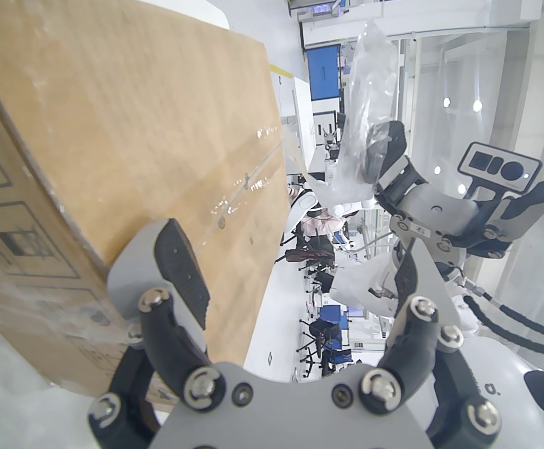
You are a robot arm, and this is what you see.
Query: What's the distance to the point at <429, 156> from the camera position?
Result: 5802 millimetres
Query: What's the distance to the point at <268, 263> from the camera position?
Result: 265 millimetres
Query: What's the distance to the point at <423, 193> from the camera position?
Result: 200 millimetres
Query: What's the distance to the point at <291, 20> from the camera position?
Result: 4530 millimetres
Query: What's the distance to the point at <485, 359> from the camera position?
Result: 389 millimetres
Query: What's the distance to the point at <121, 84> from the camera position?
Result: 93 millimetres
Query: what is distance of the point at <251, 55> to the camera
Result: 235 millimetres
